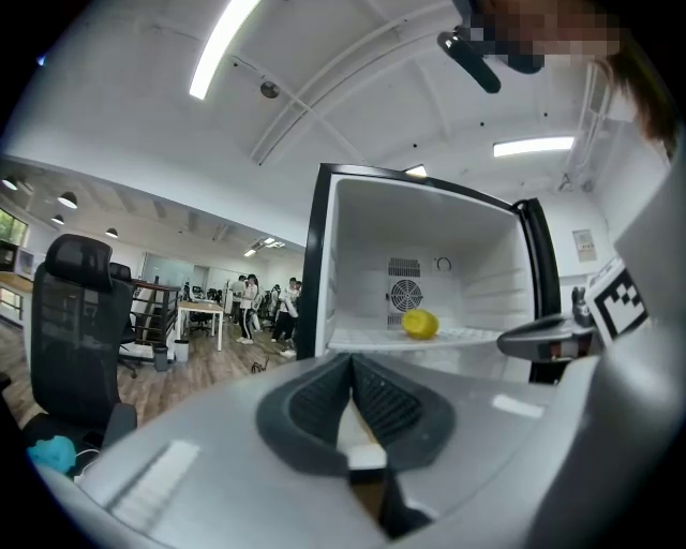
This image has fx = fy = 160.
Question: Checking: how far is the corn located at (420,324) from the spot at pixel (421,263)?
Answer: approx 222 millimeters

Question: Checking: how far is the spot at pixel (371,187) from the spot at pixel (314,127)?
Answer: approx 2602 millimeters

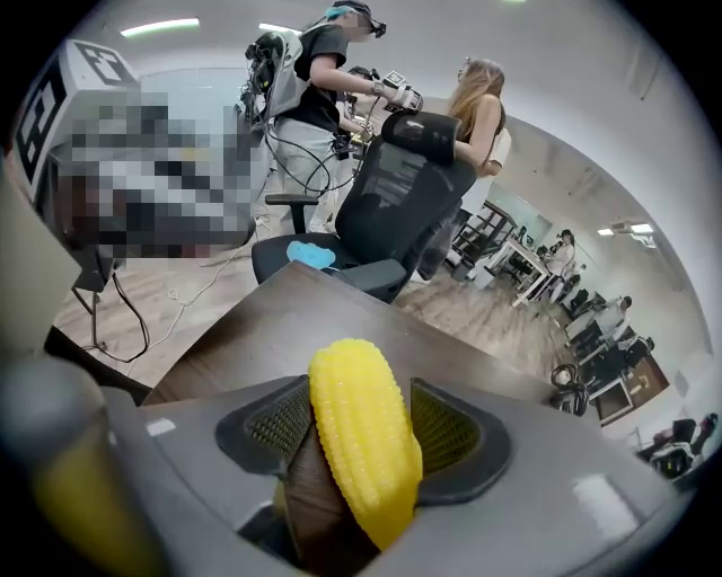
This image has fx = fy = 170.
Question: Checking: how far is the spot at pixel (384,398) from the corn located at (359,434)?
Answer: approx 26 millimeters

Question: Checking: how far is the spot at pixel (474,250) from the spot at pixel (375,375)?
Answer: approx 2532 millimeters

